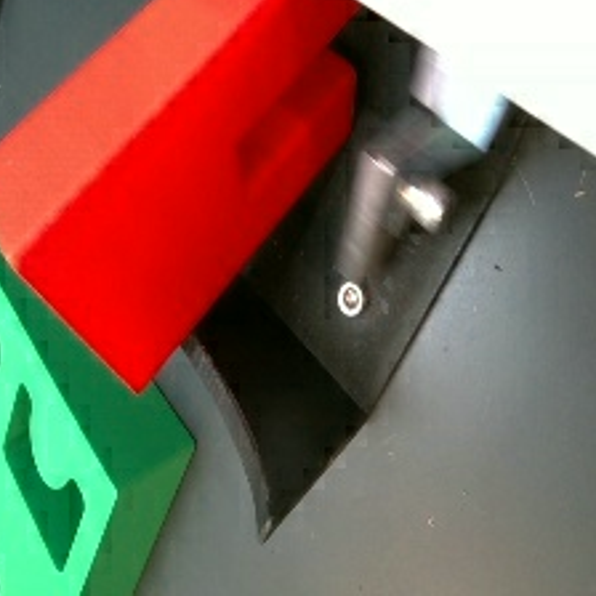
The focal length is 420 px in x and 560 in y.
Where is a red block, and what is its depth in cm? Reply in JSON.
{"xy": [137, 192], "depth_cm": 8.7}
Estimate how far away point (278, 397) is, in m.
0.132
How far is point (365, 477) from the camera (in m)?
0.161
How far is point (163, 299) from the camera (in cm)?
11.0
